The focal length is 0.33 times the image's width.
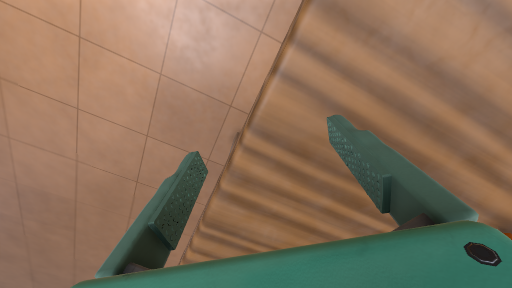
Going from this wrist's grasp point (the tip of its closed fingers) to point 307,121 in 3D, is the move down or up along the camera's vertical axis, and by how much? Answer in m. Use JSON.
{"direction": "up", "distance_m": 0.031}

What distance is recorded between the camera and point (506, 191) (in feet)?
0.942

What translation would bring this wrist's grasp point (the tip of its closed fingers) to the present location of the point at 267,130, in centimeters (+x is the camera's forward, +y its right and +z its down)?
(10.1, 1.0, -2.0)

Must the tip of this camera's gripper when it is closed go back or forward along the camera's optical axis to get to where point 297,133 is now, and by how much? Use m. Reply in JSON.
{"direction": "forward", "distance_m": 0.102}

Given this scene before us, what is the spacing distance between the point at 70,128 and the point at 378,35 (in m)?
1.574

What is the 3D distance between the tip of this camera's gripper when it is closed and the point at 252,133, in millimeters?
105

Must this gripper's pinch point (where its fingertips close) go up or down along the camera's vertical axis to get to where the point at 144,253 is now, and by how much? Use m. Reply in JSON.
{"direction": "down", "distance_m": 0.047}

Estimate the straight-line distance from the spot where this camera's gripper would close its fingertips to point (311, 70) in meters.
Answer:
0.124

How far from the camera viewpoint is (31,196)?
1.387 meters

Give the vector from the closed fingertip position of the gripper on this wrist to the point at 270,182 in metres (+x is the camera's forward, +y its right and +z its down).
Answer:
(0.141, 0.018, 0.058)

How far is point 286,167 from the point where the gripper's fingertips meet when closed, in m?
0.138

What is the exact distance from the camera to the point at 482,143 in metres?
0.251

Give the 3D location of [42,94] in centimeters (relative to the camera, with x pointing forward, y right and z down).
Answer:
(103.4, -120.4, -27.9)

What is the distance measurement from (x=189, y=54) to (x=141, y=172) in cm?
86.3

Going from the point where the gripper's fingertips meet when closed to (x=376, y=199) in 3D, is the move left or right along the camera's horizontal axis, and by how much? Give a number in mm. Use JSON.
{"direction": "right", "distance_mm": 48}

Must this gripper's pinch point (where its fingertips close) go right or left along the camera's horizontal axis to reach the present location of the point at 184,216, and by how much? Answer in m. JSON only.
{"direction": "left", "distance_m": 0.048}

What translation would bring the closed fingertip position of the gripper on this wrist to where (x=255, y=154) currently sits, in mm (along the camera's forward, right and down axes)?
(118, -6, 13)

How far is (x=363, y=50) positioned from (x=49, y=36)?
140.1 cm

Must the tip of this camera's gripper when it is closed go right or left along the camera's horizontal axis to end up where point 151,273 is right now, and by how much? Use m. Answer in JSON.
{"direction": "left", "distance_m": 0.033}

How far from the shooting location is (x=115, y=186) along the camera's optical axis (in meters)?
1.329
